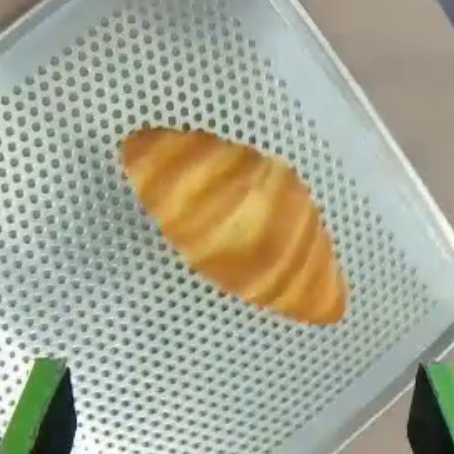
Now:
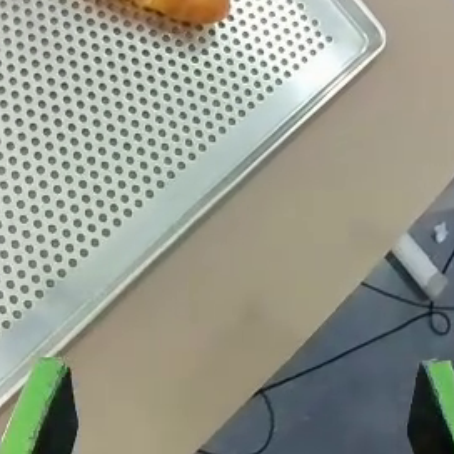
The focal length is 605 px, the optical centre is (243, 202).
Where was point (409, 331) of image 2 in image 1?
hidden
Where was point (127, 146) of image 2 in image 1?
[233, 425]
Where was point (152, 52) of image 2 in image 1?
[263, 337]
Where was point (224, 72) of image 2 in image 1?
[330, 351]
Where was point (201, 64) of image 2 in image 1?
[309, 345]
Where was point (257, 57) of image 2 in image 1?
[364, 333]
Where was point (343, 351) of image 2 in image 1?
hidden
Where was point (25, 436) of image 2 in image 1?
on the gripper
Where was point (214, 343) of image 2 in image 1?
out of view
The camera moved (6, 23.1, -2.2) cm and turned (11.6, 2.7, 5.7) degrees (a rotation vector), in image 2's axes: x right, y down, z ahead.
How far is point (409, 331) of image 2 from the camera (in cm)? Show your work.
In image 1: hidden, so can't triangulate
Depth ≈ 136.1 cm
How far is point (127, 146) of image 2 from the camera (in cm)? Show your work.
In image 1: (233, 425)
Lens distortion: too large to triangulate
Depth ≈ 33.2 cm
